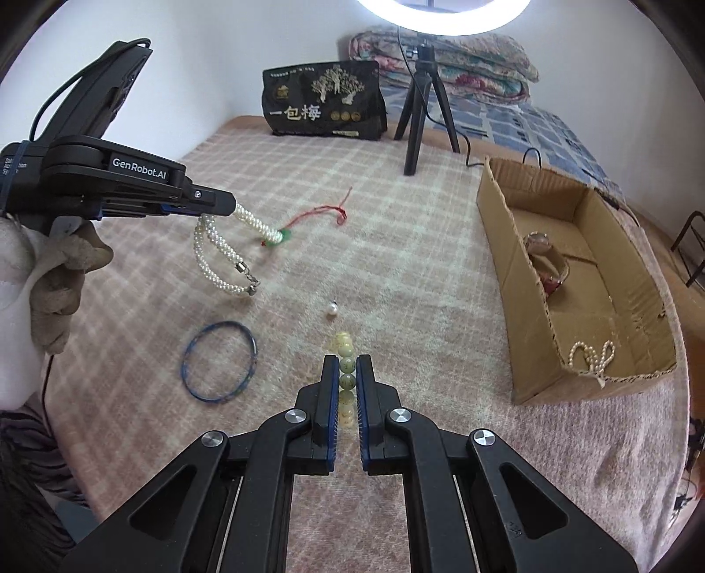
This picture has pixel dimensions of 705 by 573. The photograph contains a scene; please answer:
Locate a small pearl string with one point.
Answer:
[590, 355]

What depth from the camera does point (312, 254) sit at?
25.2cm

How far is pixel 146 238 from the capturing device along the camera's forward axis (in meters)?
0.29

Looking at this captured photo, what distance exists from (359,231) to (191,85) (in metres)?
0.56

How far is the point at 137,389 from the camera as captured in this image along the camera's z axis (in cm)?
17.5

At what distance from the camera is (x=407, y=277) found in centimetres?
22.9

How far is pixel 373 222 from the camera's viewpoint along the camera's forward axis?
275mm

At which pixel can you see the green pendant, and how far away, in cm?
[286, 233], 27.4 cm

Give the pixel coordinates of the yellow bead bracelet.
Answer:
[347,370]

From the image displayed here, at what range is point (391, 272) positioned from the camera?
23.2 centimetres

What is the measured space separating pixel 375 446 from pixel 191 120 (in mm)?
687

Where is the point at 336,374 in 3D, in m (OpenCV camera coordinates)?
(-0.004, 0.033, 0.107)

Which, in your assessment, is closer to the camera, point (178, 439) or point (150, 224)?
point (178, 439)

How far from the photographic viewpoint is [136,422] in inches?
6.20

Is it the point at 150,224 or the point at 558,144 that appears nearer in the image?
the point at 150,224

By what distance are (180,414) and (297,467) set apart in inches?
6.10

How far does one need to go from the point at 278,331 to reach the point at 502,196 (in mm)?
219

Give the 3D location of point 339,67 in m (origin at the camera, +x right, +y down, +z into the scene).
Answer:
(-0.013, -0.379, 0.339)

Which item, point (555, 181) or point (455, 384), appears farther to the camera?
point (555, 181)

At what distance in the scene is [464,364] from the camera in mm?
178
